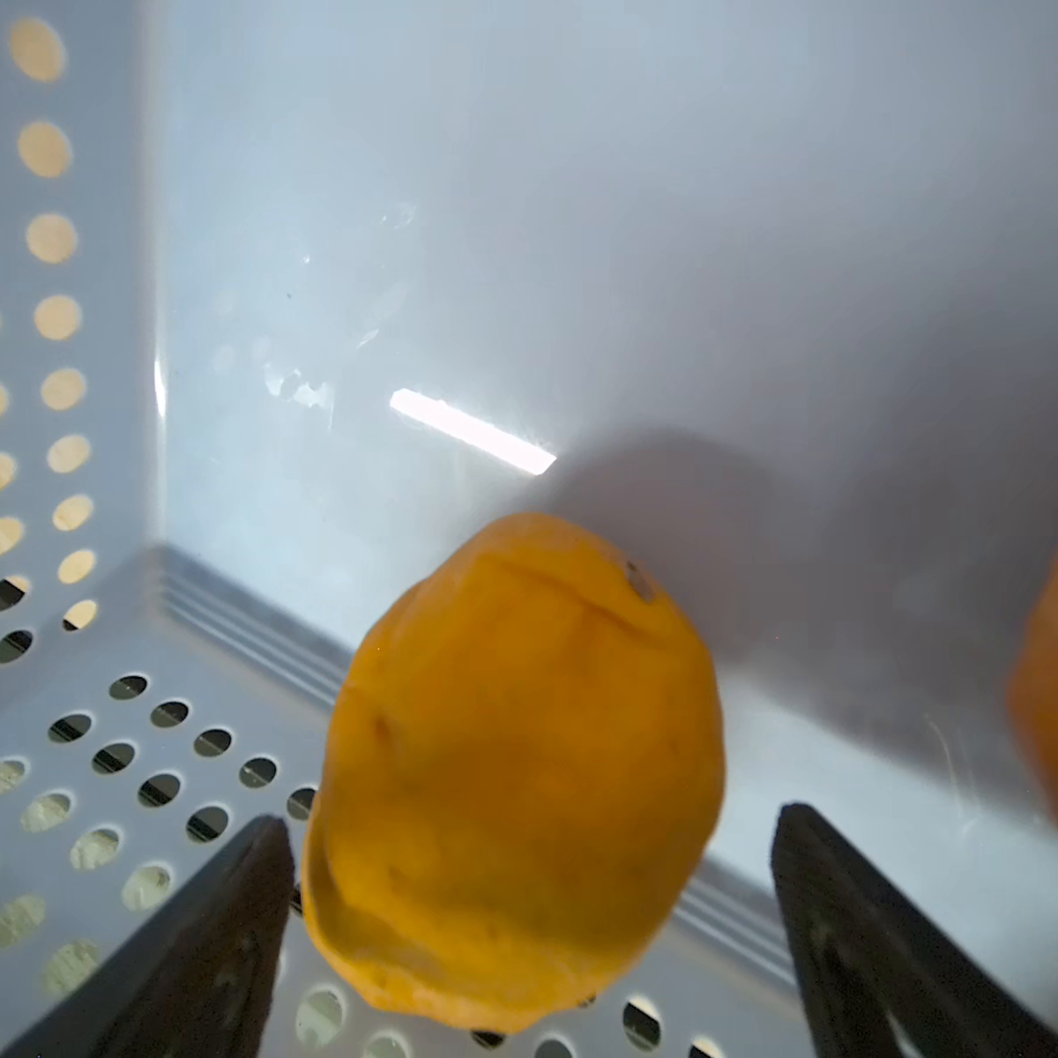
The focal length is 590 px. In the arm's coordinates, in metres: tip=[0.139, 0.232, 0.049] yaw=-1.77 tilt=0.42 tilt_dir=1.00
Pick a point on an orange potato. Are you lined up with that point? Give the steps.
Orange potato: at (511, 777)
Where the gripper would land: (536, 847)
Gap right in the picture: about 0.001 m
Gap up in the picture: about 0.022 m
Picture right, in the arm's axes = (cos(yaw), sin(yaw)) = (cos(-1.77), sin(-1.77)) = (-0.198, -0.980)
Picture up, in the arm's axes = (-sin(yaw), cos(yaw)) = (0.980, -0.198)
Move = gap right * picture right + gap up * picture up = 0.001 * (-0.198, -0.980) + 0.022 * (0.980, -0.198) = (0.021, -0.005) m
Goal = tip + move = (0.139, 0.232) + (0.021, -0.005) = (0.160, 0.227) m
Distance to move = sqrt(0.021^2 + (-0.005)^2) = 0.022 m
Lined up (within 0.02 m)? 0.022 >= 0.02, so no
